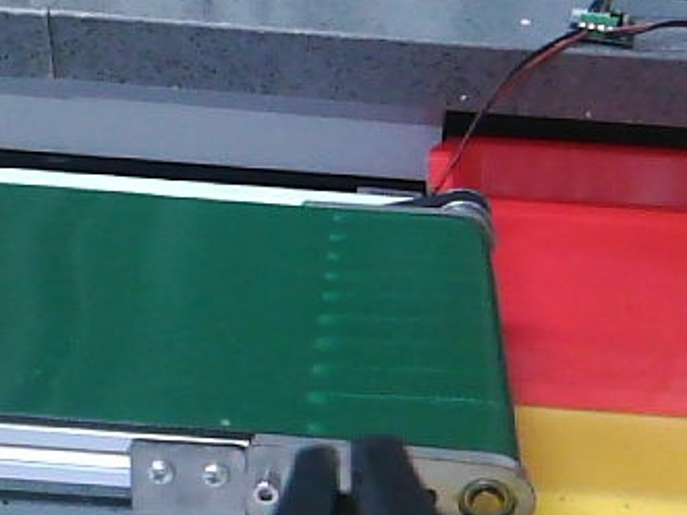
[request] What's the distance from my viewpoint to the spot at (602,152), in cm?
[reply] 57.4
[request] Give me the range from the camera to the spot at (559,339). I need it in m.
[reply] 0.462
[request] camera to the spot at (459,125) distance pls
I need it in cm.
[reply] 58.1
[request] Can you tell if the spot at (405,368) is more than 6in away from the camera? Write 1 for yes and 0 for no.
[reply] 1
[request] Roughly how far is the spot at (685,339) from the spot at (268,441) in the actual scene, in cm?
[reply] 25.3
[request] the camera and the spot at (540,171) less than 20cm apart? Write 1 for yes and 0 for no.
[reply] 0
